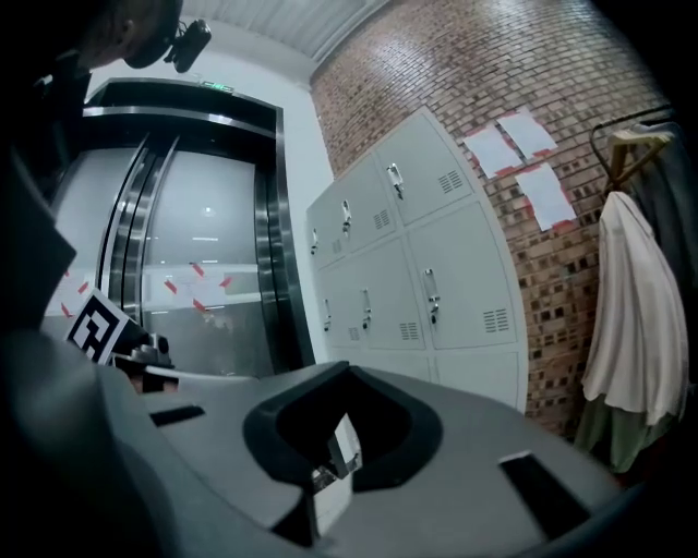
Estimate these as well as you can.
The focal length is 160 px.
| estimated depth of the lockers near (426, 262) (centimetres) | 51.5 |
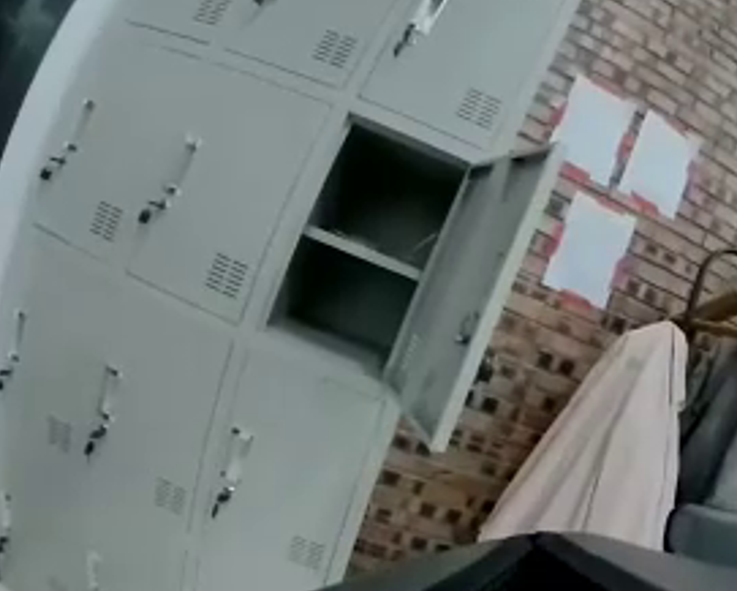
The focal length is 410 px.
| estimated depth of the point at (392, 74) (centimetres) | 72.3 |
